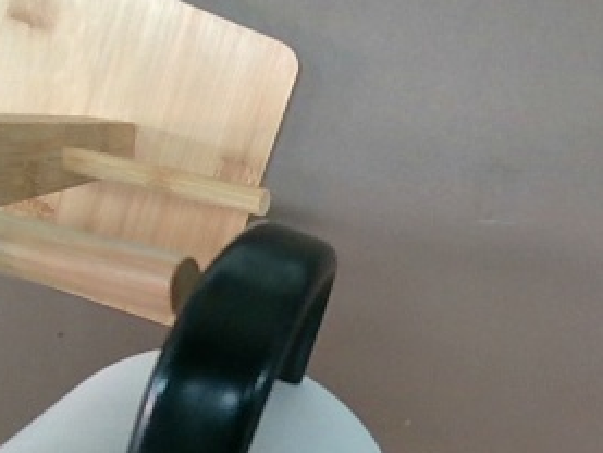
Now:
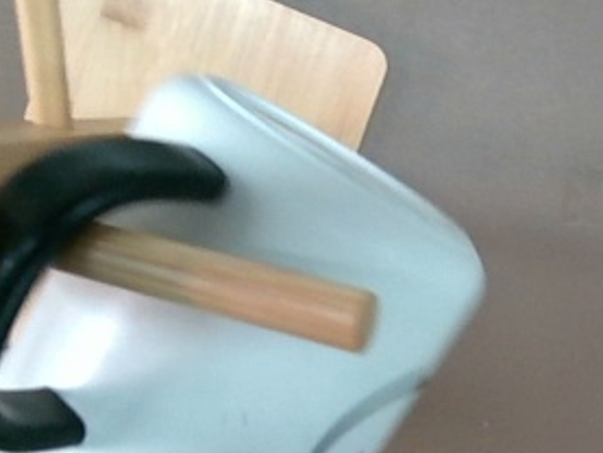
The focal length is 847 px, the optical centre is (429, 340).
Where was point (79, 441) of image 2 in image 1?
moved
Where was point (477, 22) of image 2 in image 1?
[388, 24]
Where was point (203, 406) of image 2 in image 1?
moved
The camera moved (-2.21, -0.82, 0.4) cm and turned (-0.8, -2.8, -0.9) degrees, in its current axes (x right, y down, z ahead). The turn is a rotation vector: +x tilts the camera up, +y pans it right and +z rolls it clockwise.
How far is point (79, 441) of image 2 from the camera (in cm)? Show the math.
In image 1: it moved, so can't triangulate
Depth ≈ 15.7 cm
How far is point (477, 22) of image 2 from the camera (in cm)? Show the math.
In image 1: (388, 24)
Lens distortion: small
Without the rotation = (388, 24) rotated by (0.8, 2.8, 0.9) degrees = (434, 11)
Shift in x = 434 - 477 = -43 px
Pixels from centre = 434 - 429 = 5 px
Depth = (focal length · move right - pixels from centre · move ahead) / shift = (847 · (-2.21) - 5 · 0.4) / (-43) = (-1871.87 - 2) / (-43) = -1873.87 / (-43) = 43.6 cm
